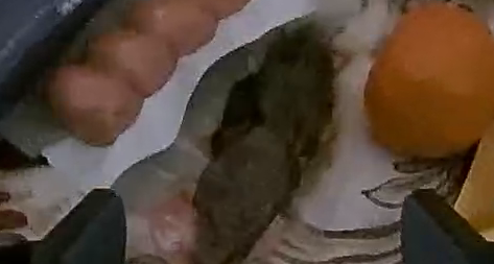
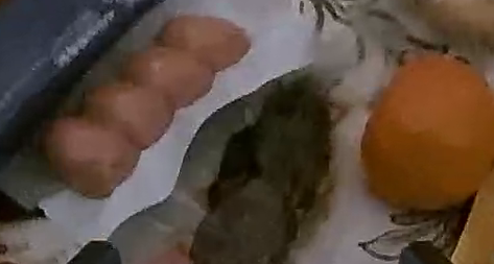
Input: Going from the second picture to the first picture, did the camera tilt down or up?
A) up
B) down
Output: B)
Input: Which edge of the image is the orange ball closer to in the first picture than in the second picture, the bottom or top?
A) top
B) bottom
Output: A)
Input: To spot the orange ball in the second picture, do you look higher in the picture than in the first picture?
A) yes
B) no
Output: B)
